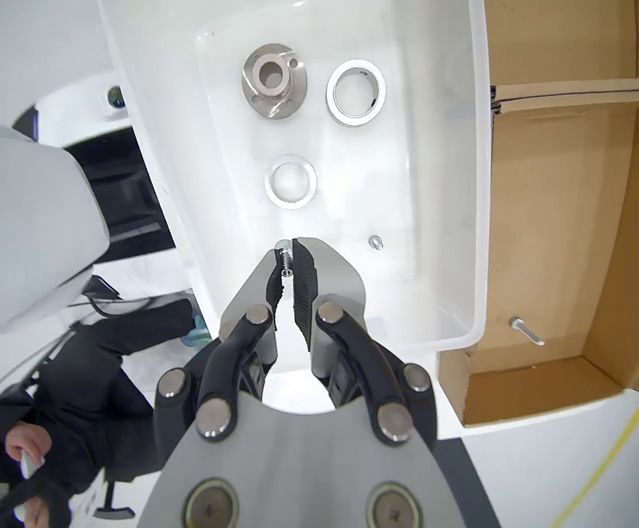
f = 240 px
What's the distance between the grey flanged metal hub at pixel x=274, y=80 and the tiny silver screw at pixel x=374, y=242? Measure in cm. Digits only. 16.9
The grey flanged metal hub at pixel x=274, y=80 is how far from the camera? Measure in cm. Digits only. 19.2
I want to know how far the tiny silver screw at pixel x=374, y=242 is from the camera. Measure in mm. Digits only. 242
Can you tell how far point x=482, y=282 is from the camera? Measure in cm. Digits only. 15.7
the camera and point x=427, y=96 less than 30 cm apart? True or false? True.
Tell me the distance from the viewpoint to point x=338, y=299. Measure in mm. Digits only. 96
